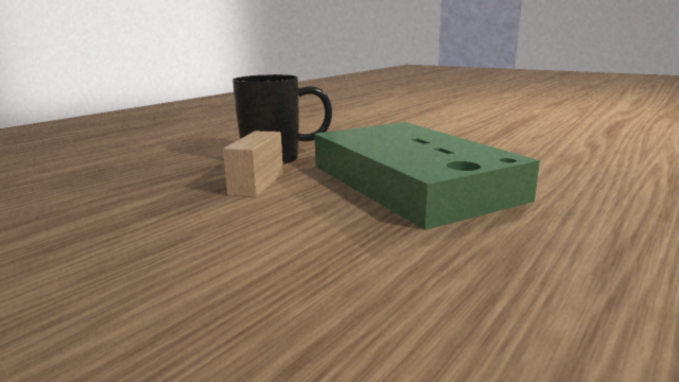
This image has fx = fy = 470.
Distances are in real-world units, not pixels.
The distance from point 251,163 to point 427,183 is 7 inches.
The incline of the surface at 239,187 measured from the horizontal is 90 degrees.
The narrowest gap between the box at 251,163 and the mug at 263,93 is 1 inch.
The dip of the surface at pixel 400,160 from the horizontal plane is 0 degrees.
